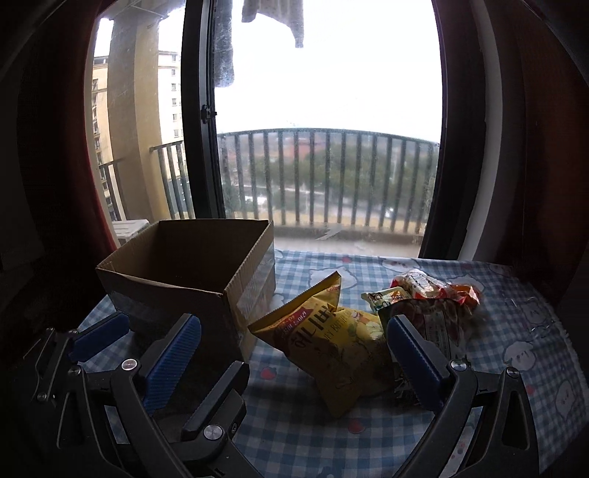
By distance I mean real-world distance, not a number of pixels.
The point at (348,373) and the point at (188,222) are 371 mm apart.
Measured from the camera, the point at (357,139) is 597 mm away.
The distance from the point at (175,229) to the point at (342,383) is 400 mm.
Comparing the point at (348,373) and the point at (175,229), the smaller distance from the camera belongs to the point at (348,373).
